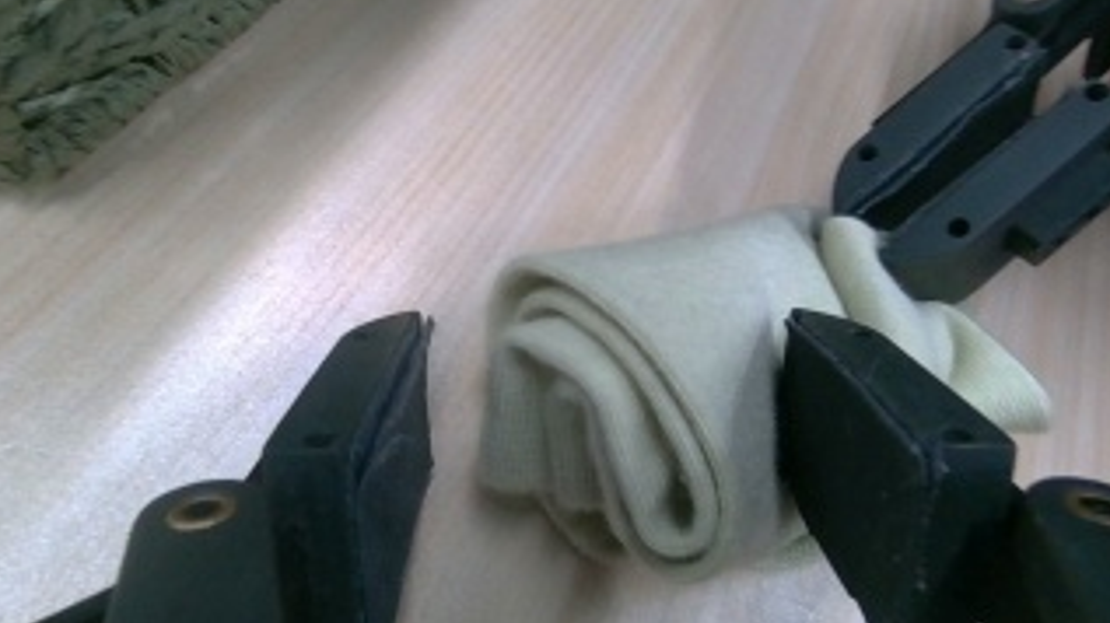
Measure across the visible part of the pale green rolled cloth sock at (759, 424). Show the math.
True size ≈ 4.0 cm
Edges: (723, 224), (781, 540)
Apparent size = √((781 - 723)² + (540 - 224)²) = 321 px
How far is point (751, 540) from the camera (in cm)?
8.4
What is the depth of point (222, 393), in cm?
10.3
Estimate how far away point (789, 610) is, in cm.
11.5
